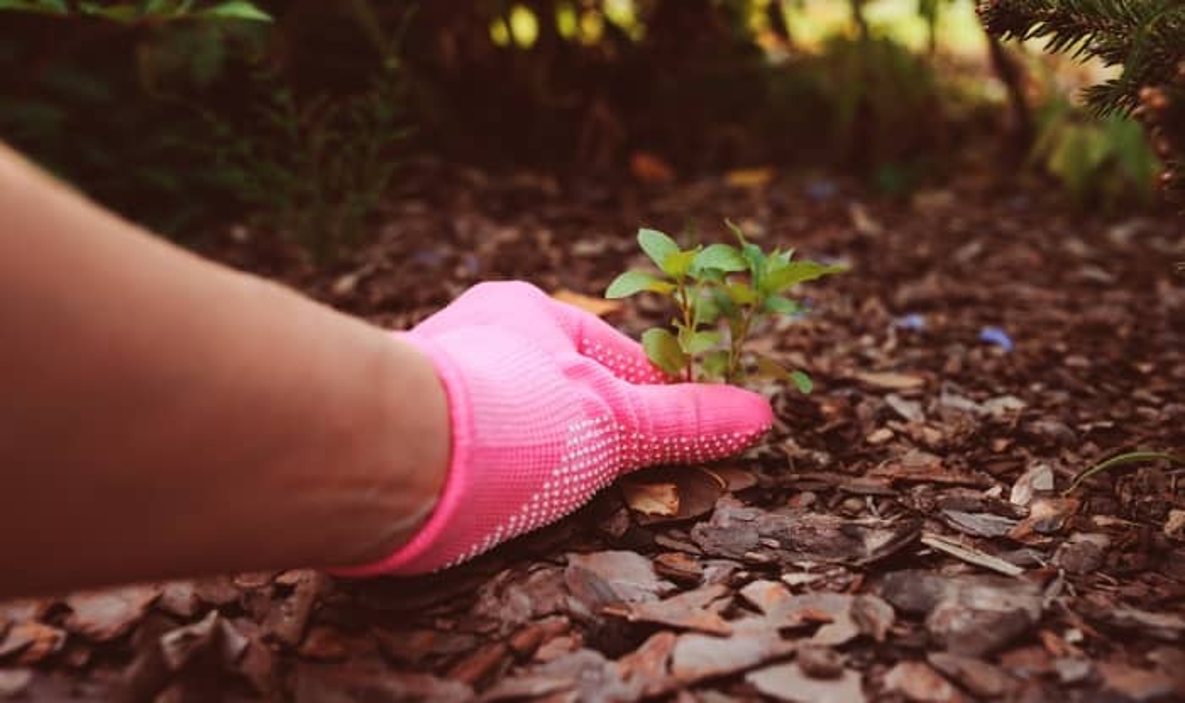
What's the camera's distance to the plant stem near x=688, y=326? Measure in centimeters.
~55.8 cm

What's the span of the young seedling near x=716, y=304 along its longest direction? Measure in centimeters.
~8.5 cm

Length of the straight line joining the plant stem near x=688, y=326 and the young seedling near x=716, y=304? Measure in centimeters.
~1.3 cm

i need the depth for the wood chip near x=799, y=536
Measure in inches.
~20.8 in

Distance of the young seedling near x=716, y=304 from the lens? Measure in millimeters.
~556 mm

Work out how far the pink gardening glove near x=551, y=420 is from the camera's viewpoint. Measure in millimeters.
~519 mm

